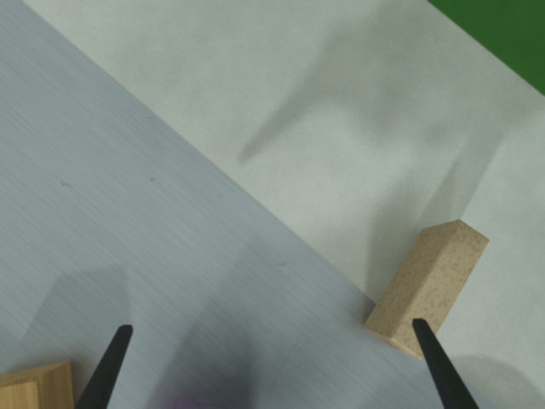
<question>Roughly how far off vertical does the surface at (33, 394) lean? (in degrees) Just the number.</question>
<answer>88</answer>
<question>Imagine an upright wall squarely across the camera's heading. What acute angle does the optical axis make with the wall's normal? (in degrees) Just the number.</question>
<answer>79</answer>
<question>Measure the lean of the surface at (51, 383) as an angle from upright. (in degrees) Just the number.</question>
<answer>0</answer>
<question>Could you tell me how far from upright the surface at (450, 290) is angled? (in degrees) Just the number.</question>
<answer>90</answer>
